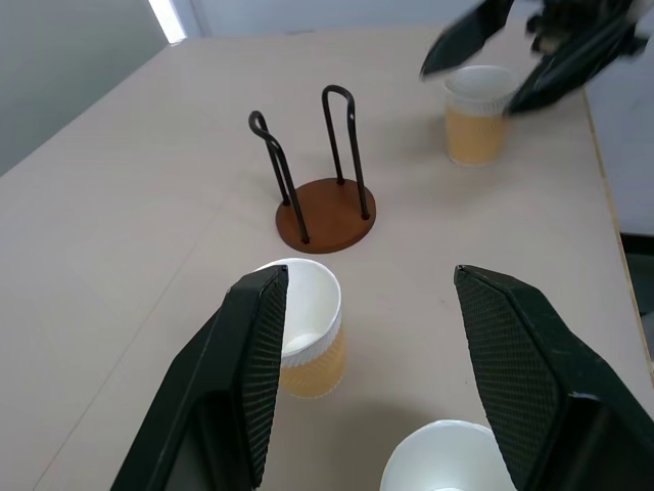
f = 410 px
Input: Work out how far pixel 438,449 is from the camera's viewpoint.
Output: Around 197 mm
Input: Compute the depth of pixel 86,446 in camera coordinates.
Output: Around 296 mm
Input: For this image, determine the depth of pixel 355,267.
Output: Around 362 mm
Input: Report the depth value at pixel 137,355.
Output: Around 340 mm
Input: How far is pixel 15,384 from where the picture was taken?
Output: Around 344 mm
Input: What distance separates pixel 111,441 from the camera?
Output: Around 296 mm
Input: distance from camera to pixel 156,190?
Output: Around 490 mm
